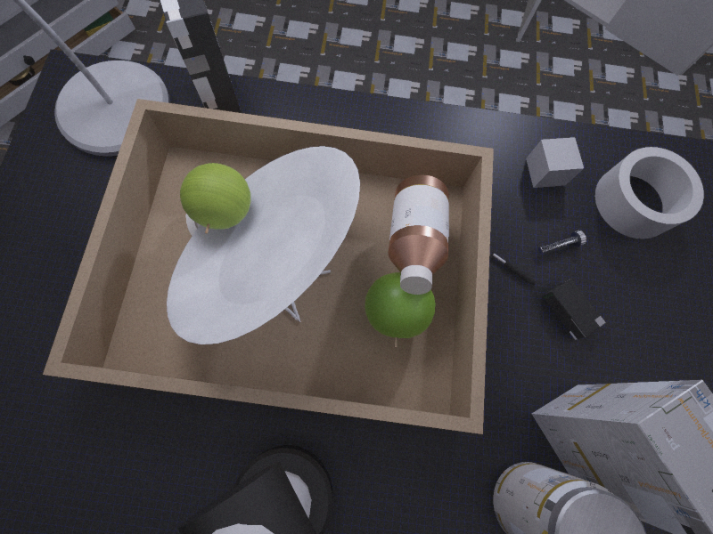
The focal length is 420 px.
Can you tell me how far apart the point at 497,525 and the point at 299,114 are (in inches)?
20.92

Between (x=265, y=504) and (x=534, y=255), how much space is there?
40.7 cm

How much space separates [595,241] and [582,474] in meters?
0.27

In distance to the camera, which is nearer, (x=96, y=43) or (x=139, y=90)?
(x=139, y=90)

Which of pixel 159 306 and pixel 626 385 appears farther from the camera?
pixel 159 306

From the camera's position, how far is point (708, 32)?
1404 millimetres

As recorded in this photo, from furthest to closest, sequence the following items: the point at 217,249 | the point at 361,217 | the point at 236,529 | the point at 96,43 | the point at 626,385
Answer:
the point at 96,43
the point at 361,217
the point at 217,249
the point at 626,385
the point at 236,529

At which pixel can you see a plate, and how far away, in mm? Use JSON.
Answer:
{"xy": [265, 247], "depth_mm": 412}

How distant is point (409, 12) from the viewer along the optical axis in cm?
159.7

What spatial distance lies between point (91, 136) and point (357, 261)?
1.181 ft

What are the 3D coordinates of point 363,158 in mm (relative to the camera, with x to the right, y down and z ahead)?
(8, -129, 501)

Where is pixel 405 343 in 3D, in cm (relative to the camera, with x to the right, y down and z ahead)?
(5.6, 8.7, 47.3)

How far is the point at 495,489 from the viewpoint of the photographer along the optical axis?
1.406ft

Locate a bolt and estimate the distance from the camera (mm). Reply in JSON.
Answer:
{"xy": [574, 239], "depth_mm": 509}

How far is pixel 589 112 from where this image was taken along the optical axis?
1500 mm

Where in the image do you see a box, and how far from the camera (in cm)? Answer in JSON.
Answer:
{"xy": [641, 447], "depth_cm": 30.6}

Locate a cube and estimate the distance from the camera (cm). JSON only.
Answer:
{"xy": [554, 162], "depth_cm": 50.5}

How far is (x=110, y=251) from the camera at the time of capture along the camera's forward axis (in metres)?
0.43

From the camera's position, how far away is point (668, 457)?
0.958 feet

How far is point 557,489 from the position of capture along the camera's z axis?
1.112ft

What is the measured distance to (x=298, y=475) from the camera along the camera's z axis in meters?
0.40
